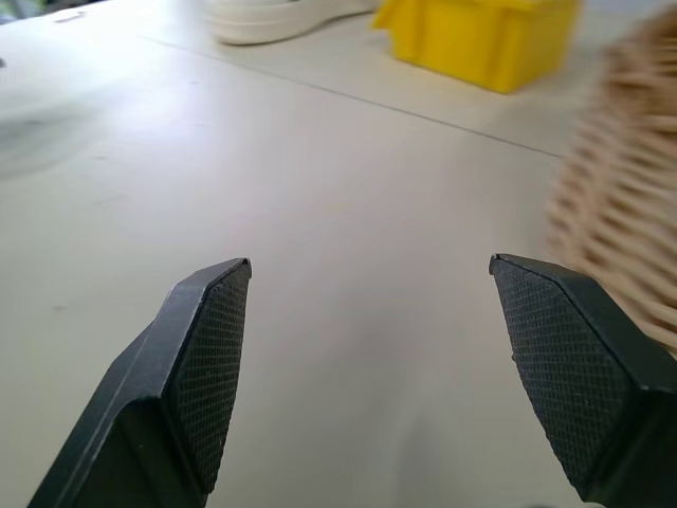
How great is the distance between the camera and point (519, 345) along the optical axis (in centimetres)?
8.8

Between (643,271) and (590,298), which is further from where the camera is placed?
(643,271)

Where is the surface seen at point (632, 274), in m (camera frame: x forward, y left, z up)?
(0.142, -0.103, -0.007)

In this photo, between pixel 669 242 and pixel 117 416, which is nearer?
pixel 117 416

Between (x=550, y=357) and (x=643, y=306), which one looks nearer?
(x=550, y=357)

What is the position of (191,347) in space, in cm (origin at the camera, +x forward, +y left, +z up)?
(6.5, 2.2, -1.5)

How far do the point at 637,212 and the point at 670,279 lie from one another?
0.024 metres

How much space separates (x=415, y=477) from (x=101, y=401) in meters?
0.097

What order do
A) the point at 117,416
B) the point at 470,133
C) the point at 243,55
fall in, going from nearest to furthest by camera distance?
the point at 117,416, the point at 470,133, the point at 243,55

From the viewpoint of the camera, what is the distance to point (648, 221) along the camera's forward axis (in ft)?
0.447

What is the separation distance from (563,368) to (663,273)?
9.4 centimetres

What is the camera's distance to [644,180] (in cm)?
13.8

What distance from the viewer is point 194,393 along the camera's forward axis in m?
0.065

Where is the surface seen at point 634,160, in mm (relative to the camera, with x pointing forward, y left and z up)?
(143, -105, 33)

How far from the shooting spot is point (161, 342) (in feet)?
0.211

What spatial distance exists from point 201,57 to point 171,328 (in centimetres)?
43.7

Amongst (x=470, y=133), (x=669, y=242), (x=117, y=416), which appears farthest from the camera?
(x=470, y=133)

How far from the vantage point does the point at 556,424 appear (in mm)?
73

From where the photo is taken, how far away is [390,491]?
0.390ft

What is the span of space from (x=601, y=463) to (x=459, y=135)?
10.39 inches

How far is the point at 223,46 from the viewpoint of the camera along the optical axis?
45.3 centimetres

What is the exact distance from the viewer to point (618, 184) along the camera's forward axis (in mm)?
147
